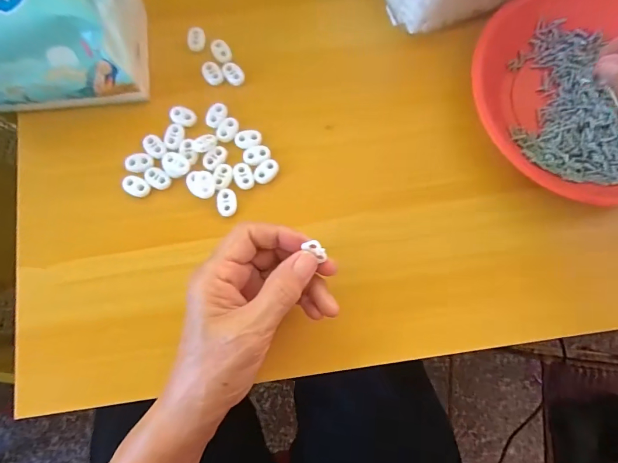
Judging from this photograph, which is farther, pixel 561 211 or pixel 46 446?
pixel 46 446

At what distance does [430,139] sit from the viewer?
31.2 centimetres

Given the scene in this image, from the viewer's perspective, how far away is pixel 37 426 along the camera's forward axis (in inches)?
28.47

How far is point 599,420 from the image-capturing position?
1.476 ft

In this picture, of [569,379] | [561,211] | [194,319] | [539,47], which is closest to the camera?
[194,319]

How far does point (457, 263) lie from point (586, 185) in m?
0.12

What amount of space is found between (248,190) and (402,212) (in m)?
0.13

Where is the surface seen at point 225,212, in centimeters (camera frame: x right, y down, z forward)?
(-6.7, -1.5, 29.3)

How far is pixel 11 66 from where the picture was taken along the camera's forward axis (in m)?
0.26

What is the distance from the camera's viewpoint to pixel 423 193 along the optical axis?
1.003 feet

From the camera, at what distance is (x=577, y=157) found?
1.003 ft

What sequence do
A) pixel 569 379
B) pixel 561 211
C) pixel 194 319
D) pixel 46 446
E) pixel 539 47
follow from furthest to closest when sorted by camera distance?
pixel 46 446, pixel 569 379, pixel 539 47, pixel 561 211, pixel 194 319

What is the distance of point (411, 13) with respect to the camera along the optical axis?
305 mm

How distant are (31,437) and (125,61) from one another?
818 millimetres

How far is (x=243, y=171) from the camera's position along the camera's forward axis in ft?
0.99

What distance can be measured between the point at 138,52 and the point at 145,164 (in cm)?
9.3

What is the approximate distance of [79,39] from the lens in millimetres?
256

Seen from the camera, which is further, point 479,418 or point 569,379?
point 479,418

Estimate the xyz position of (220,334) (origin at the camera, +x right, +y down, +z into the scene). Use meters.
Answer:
(-0.051, 0.060, 0.210)

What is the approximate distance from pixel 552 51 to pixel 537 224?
163 millimetres

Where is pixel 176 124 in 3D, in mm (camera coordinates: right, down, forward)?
(-111, -90, 308)

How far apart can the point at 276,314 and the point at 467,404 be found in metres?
0.72

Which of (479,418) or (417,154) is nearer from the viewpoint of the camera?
(417,154)
